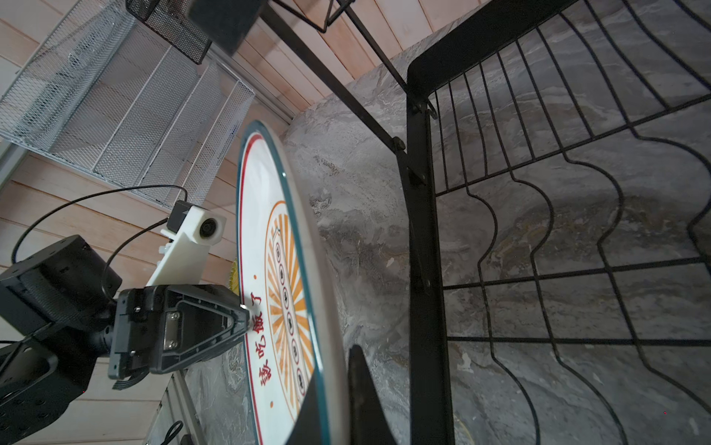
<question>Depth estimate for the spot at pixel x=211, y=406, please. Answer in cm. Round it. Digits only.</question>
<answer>44</answer>
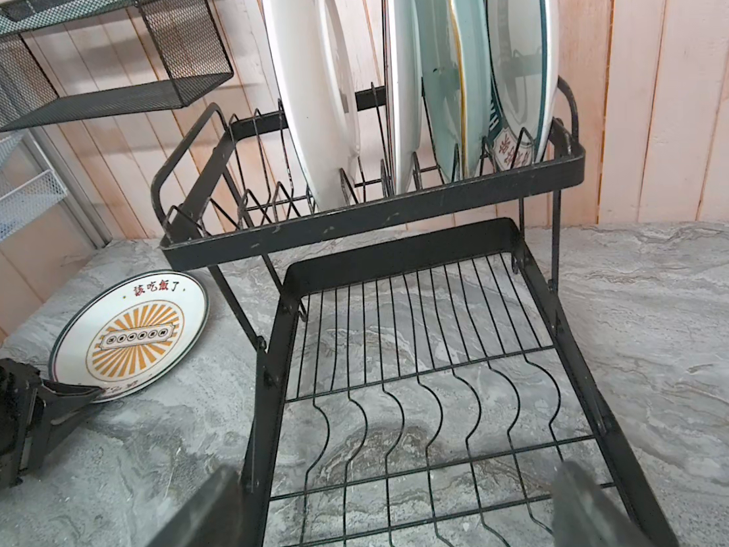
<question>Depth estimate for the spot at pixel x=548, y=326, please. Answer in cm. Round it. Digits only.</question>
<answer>43</answer>
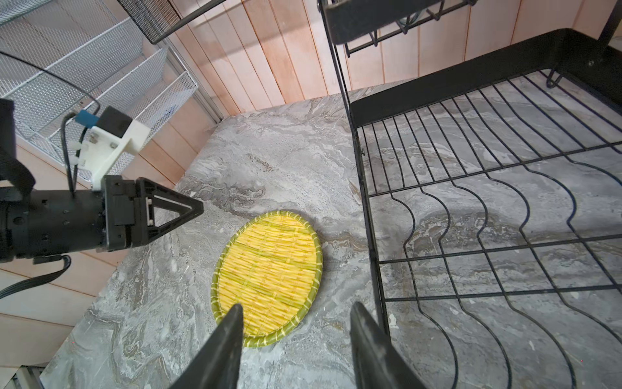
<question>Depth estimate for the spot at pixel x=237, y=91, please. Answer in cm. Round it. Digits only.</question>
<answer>68</answer>
